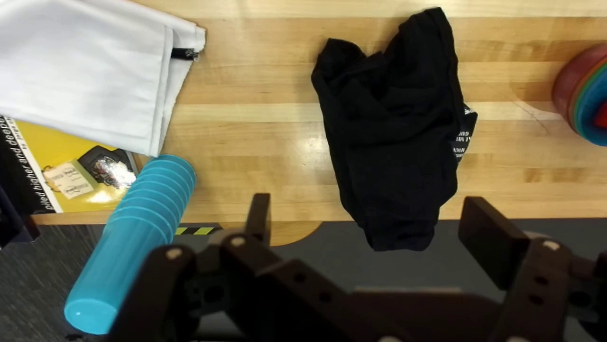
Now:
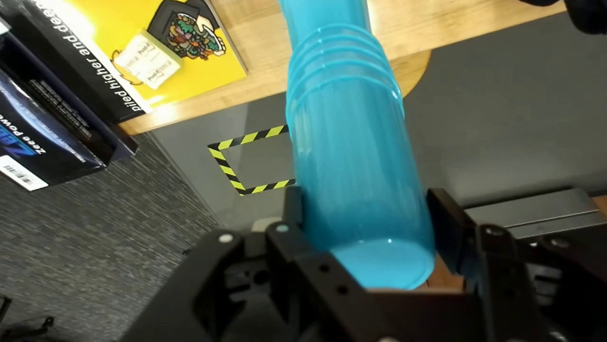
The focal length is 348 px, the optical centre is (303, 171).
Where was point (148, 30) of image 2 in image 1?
[78, 160]
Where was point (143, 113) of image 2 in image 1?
[54, 212]
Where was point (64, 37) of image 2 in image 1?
[11, 148]
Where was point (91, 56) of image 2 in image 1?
[27, 164]
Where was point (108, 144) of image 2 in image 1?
[12, 228]
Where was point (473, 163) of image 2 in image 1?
hidden
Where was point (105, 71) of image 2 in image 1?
[34, 176]
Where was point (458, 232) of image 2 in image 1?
on the gripper
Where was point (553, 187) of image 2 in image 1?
out of view
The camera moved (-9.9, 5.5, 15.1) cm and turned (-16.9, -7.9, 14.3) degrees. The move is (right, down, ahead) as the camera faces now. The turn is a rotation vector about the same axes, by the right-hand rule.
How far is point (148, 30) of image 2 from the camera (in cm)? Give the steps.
Match in image 1: (78, 160)
Lens distortion: small
Corrected for the turn = (78, 160) rotated by (16.9, 7.9, -14.3) degrees = (127, 108)
Shift in y = 108 - 30 = 78 px
Pixels from centre = 108 - 171 = -63 px
Depth = (focal length * move down - pixels from centre * move ahead) / shift = (348 * 5.5 - (-63) * 15.1) / 78 = (1914 - (-951.3)) / 78 = 2865.3 / 78 = 36.7 cm
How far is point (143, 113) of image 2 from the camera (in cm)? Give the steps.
Match in image 1: (54, 212)
Lens distortion: small
Corrected for the turn = (54, 212) rotated by (16.9, 7.9, -14.3) degrees = (127, 160)
Shift in y = 160 - 113 = 47 px
Pixels from centre = 160 - 171 = -11 px
Depth = (focal length * move down - pixels from centre * move ahead) / shift = (348 * 5.5 - (-11) * 15.1) / 47 = (1914 - (-166.1)) / 47 = 2080.1 / 47 = 44.3 cm
